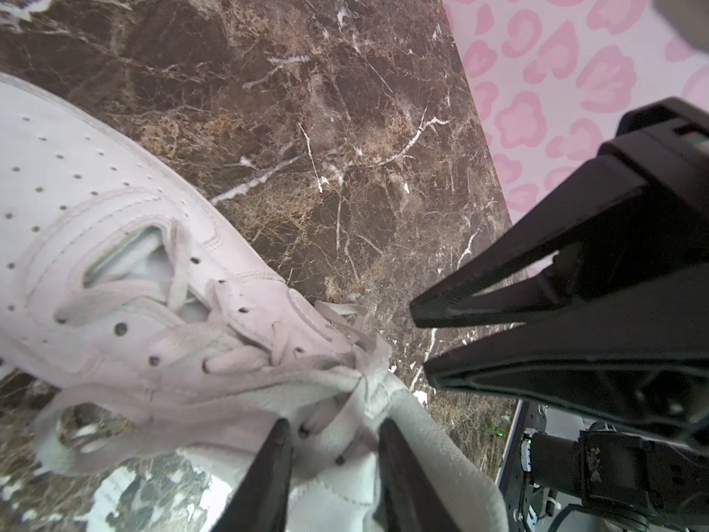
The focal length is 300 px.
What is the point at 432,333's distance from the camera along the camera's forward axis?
337mm

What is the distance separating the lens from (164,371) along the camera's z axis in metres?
0.088

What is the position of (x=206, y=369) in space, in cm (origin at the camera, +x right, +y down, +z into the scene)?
(-4.7, 3.1, 9.1)

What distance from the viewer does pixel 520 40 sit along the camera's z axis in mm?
512

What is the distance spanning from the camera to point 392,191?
1.054ft

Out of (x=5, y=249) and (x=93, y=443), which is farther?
(x=93, y=443)

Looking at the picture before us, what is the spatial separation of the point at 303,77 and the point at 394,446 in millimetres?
266

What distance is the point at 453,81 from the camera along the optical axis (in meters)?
0.478

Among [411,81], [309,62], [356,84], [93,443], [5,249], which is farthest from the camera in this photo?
[411,81]

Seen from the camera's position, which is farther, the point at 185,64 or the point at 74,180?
the point at 185,64

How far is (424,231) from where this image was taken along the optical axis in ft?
1.166

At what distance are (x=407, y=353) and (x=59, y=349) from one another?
0.266 m

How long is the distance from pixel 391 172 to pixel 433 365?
0.254m

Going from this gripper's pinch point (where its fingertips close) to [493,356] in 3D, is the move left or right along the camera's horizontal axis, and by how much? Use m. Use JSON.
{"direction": "right", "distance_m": 0.050}

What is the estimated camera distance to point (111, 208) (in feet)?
0.303

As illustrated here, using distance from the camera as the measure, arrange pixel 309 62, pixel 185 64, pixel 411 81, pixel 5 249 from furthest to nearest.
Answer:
pixel 411 81 → pixel 309 62 → pixel 185 64 → pixel 5 249

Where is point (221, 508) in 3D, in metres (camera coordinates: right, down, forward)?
(-0.075, 0.128, 0.163)

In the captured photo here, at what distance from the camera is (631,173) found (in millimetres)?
96

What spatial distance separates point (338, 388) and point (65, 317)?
0.083m

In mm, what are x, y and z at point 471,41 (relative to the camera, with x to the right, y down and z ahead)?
(206, -374, 545)

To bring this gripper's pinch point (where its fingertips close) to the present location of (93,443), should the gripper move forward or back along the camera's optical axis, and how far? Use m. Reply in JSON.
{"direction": "forward", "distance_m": 0.034}

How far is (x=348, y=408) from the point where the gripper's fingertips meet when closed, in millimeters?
10

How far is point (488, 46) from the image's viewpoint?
53.6 centimetres

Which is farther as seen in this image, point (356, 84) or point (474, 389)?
point (356, 84)

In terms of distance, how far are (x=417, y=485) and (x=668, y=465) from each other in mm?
429

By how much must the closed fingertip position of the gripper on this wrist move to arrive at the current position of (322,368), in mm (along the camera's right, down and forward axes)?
(-3, -19, 3)
